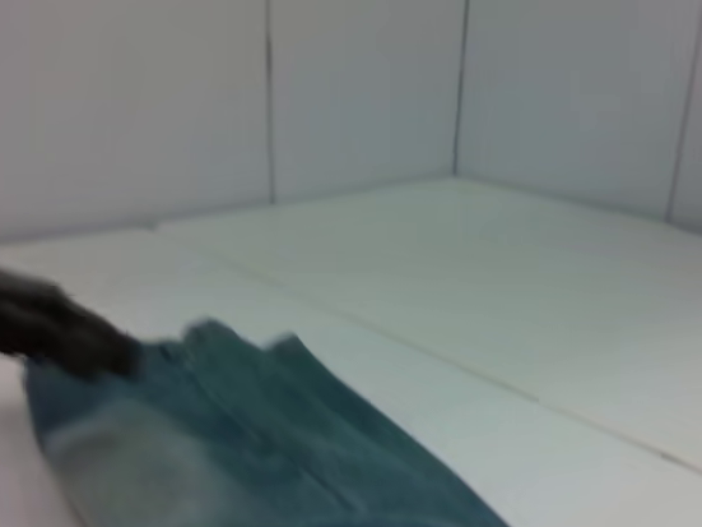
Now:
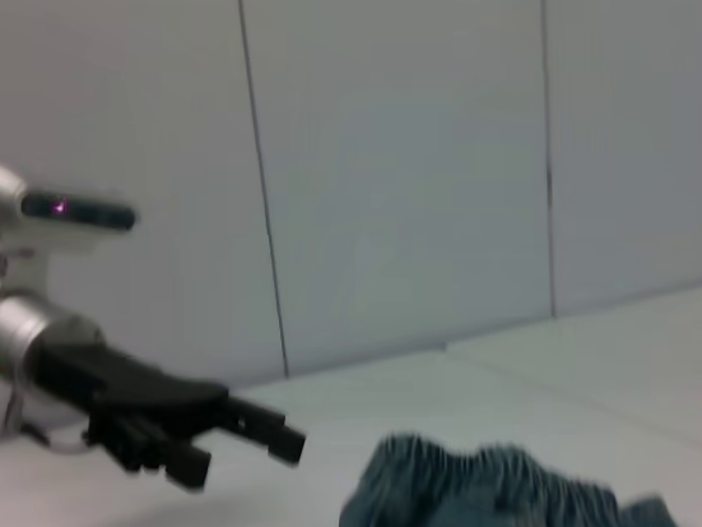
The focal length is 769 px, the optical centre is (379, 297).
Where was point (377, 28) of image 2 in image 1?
out of view
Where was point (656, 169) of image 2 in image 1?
[376, 67]
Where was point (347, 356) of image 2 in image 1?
[48, 228]
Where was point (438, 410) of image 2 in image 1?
[133, 282]
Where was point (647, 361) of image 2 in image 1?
[342, 246]
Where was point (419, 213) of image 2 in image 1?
[131, 84]
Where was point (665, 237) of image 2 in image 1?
[381, 134]
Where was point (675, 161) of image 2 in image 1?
[394, 61]
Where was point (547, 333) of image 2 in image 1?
[262, 217]
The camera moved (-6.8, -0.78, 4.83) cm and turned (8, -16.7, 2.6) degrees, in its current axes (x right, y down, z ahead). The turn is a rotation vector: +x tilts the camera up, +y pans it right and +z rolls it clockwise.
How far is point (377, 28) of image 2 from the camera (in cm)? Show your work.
In image 1: out of view, so can't triangulate
Estimated depth ≈ 85.3 cm
